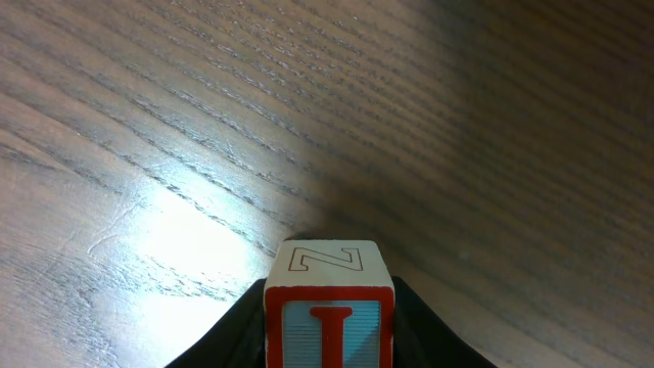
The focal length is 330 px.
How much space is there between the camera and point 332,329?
0.243 ft

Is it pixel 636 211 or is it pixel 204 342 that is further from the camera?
pixel 636 211

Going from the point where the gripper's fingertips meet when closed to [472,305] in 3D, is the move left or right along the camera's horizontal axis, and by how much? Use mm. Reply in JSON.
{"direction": "right", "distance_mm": 50}

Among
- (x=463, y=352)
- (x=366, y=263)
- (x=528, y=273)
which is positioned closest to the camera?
(x=463, y=352)

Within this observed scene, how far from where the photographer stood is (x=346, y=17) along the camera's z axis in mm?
95

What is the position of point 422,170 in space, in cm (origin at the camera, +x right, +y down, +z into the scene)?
(3.0, -0.4, 10.3)

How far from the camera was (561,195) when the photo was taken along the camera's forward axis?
10.4 centimetres

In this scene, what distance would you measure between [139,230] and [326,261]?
6.3cm

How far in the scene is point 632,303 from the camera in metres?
0.11

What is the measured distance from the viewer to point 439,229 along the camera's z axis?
4.15 inches

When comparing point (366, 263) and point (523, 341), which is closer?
point (366, 263)

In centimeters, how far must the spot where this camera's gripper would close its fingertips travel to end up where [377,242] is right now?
2.6

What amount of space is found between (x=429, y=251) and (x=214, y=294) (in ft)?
0.23

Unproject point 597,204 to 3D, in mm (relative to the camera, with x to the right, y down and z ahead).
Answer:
(87, 7, 104)

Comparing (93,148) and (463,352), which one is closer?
(463,352)

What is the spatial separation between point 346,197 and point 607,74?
0.09 metres

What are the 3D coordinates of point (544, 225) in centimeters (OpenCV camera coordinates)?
(7.1, 1.4, 10.5)

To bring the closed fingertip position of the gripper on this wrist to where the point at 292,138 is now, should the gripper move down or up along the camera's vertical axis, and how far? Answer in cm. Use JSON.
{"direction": "up", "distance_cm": 4.8}

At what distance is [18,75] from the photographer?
98 mm

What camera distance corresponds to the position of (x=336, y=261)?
0.09 m

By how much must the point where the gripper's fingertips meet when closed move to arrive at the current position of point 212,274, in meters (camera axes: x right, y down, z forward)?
(-0.036, -0.005, 0.013)

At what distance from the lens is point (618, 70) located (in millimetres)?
98

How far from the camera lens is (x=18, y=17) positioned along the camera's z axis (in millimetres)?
95

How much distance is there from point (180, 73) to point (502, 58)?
0.314ft

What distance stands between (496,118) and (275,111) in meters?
0.07

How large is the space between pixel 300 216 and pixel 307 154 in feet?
0.06

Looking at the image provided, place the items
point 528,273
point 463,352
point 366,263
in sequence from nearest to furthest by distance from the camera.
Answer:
1. point 463,352
2. point 366,263
3. point 528,273
